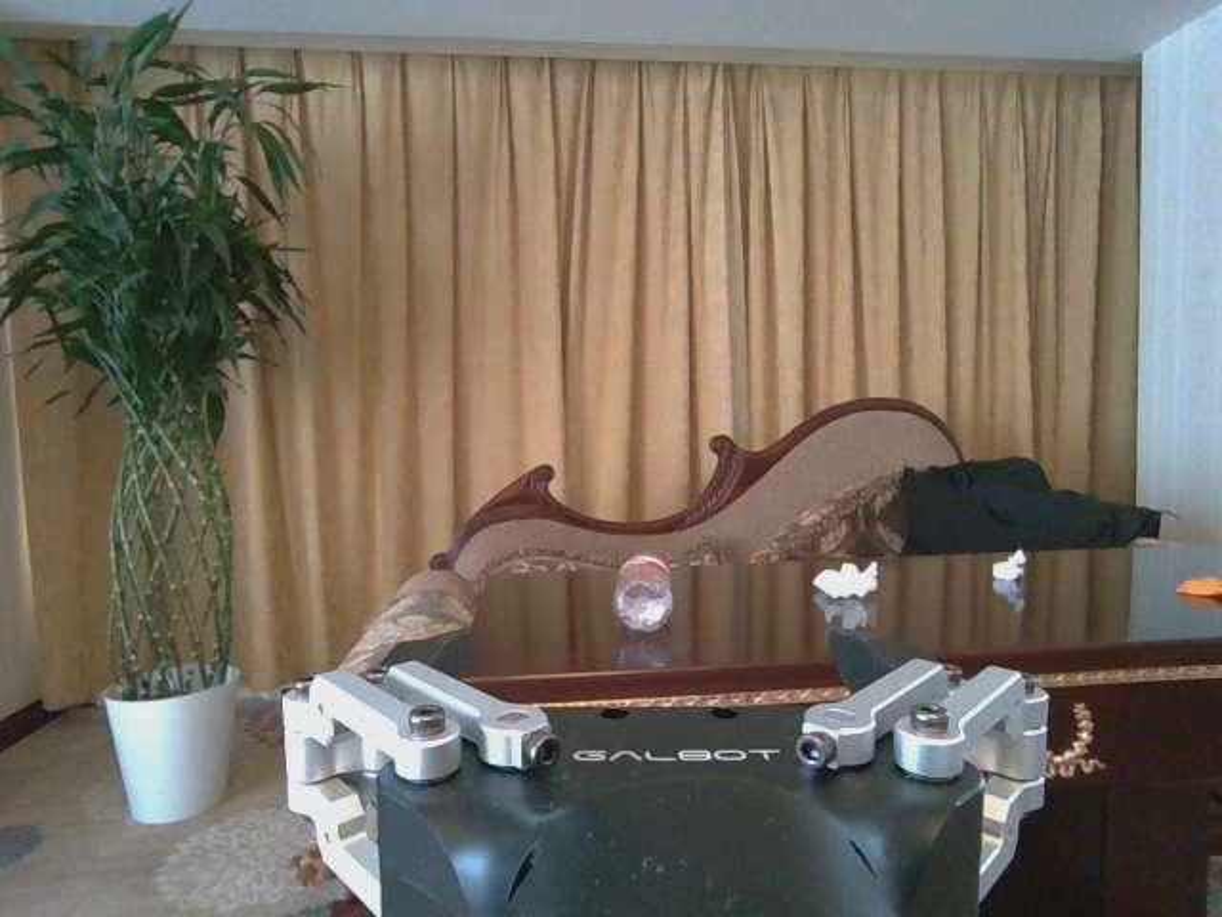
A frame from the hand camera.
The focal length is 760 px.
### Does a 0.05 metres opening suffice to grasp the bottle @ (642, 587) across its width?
No

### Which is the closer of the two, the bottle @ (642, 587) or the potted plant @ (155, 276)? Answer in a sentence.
That's the bottle.

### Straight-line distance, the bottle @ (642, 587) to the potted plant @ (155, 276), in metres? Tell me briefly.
Somewhere around 1.71 metres.

